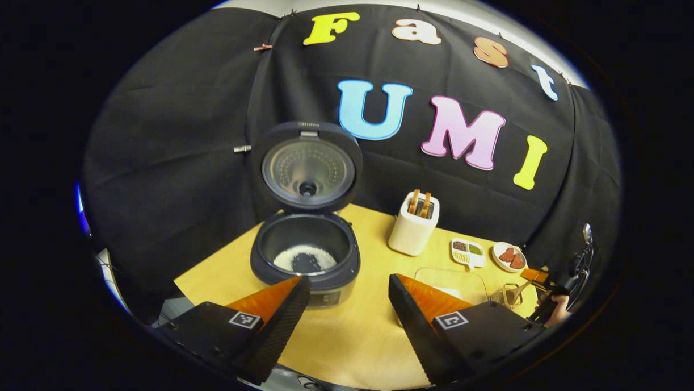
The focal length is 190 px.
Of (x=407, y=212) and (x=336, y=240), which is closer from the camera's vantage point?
(x=336, y=240)

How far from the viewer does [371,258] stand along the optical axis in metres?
0.539

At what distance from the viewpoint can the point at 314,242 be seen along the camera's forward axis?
1.568 feet

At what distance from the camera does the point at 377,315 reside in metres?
0.344

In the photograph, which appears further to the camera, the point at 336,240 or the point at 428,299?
the point at 336,240

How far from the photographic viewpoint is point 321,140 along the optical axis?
314 mm

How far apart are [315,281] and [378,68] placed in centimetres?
88.0

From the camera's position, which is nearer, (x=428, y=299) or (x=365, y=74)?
(x=428, y=299)

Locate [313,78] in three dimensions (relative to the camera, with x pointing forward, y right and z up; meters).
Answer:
(0.710, -0.166, 0.653)

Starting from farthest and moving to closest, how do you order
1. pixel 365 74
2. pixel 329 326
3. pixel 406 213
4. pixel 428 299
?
1. pixel 365 74
2. pixel 406 213
3. pixel 329 326
4. pixel 428 299

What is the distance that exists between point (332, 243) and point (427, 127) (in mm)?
618

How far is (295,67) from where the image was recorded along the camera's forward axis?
69.3 cm

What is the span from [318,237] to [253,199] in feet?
2.320

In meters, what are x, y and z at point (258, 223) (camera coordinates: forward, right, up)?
(1.027, -0.554, -0.196)

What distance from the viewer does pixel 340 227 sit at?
424 mm

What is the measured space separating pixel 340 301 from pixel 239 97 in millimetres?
1067

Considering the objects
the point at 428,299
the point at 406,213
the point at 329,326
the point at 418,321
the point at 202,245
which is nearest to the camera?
the point at 418,321

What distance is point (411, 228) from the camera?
1.666ft

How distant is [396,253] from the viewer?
56.8cm

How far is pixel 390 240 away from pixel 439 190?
35.9cm

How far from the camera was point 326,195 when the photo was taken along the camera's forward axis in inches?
17.31

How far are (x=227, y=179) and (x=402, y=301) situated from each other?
1016 millimetres

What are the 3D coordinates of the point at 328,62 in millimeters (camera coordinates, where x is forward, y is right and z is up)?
(646, -89, 729)
